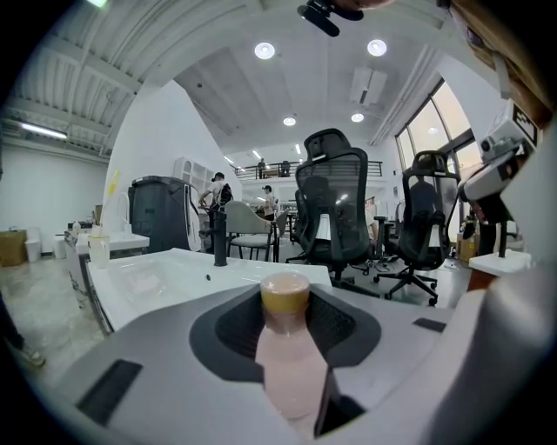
**Question:** What's the depth to the tan cap located at 285,292? Answer in metres.
**Answer:** 0.081 m.

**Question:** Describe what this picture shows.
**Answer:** A wide-angle view from a gripper shows a bottle with a yellowish-tan cap in front of a white table, with black office chairs, people and large windows in a bright, high-ceilinged workspace.

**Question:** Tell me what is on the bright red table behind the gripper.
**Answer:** The table behind the gripper is white, not red, and a dark upright cylindrical object stands at its far edge.

**Question:** Pixel 308,301 is how far from the camera? Answer in metres.
**Answer:** 0.087 m.

**Question:** Pick the farther one: pixel 266,134 or pixel 306,176.
**Answer:** Pixel 266,134.

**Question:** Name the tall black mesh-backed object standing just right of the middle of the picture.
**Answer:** It is an office chair with a headrest.

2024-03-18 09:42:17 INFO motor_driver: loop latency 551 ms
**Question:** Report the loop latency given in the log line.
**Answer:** 551 ms

